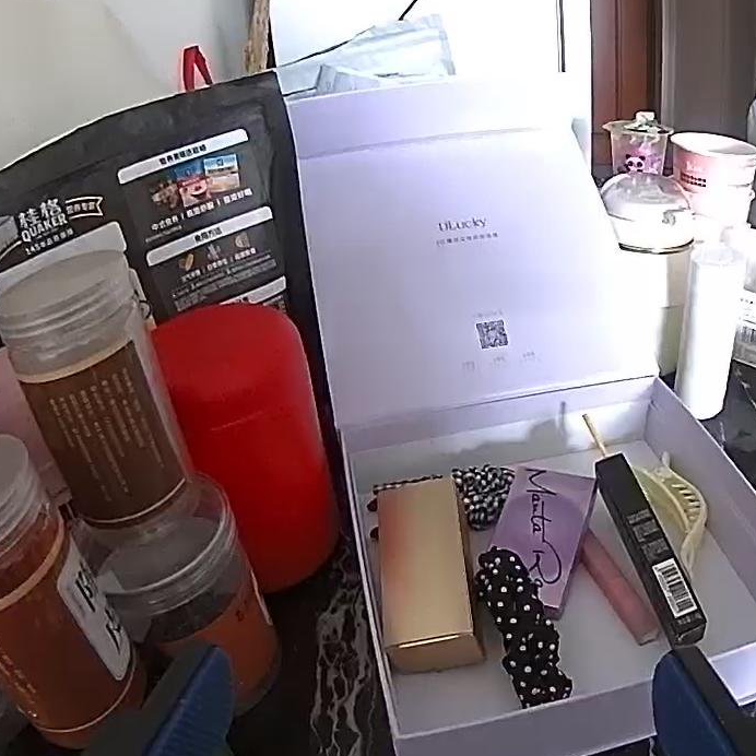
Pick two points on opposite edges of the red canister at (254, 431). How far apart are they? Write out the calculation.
Real size ≈ 16.5 cm
Edge pixels: (214, 305), (302, 578)
Size in pixels = sqrt((302 - 214)^2 + (578 - 305)^2) = 287 px
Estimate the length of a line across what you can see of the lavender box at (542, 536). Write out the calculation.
Real size ≈ 4.9 cm
Edge pixels: (498, 521), (578, 548)
Size in pixels = sqrt((578 - 498)^2 + (548 - 521)^2) = 84 px
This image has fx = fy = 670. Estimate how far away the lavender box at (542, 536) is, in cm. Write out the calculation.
Depth = focal length * real size / size in pixels = 670 * 4.9 / 84 = 39.1 cm
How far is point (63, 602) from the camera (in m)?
0.20
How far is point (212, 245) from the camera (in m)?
0.39
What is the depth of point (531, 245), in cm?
45.6
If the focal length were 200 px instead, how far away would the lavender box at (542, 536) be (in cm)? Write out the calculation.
Depth = focal length * real size / size in pixels = 200 * 4.9 / 84 = 11.7 cm
